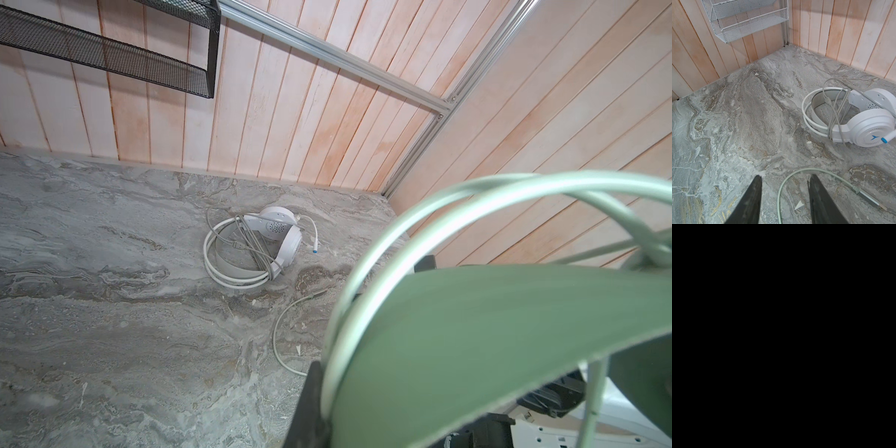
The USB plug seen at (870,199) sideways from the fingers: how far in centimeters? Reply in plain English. Relative to the jaws, the side-to-side position of the USB plug seen at (870,199) is 17 cm right.
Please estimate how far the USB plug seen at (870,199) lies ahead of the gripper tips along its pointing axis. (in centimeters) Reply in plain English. Measured along the approach axis, the fingertips are short of the USB plug seen at (870,199) by 8 cm.
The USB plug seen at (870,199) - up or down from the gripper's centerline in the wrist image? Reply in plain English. To be aimed dead at the USB plug seen at (870,199), I should move in my camera view down.
